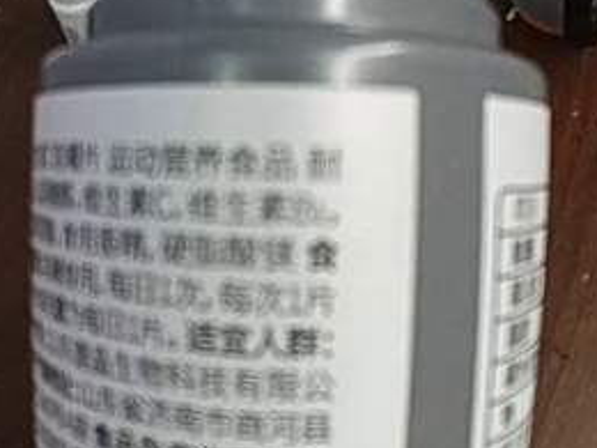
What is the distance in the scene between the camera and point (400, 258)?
0.183 feet

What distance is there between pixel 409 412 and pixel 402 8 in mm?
31

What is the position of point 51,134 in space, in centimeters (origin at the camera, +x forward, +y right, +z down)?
(6.3, -2.1, -0.7)

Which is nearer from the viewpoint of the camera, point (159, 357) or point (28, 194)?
point (159, 357)

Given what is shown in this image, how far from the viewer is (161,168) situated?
0.06 m

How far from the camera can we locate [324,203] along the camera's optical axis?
0.178 ft

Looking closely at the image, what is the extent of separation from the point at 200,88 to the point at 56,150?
0.053ft

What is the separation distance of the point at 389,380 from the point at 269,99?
0.073 ft

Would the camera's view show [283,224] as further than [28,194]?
No

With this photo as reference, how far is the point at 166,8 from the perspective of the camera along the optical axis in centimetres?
5.9

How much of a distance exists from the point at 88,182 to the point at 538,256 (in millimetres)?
39

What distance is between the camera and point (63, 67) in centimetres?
6.2

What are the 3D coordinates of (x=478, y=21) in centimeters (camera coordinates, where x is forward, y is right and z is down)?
(6.5, 1.6, -1.7)

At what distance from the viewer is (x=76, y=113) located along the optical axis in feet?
0.20

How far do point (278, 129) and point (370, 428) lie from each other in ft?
0.07

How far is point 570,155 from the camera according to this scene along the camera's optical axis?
1.021ft

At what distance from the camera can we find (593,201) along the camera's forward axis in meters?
0.30

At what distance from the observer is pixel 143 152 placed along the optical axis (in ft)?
0.18

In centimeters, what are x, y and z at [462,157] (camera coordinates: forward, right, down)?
(5.7, 1.2, -0.5)

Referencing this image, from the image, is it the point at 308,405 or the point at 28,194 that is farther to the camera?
the point at 28,194
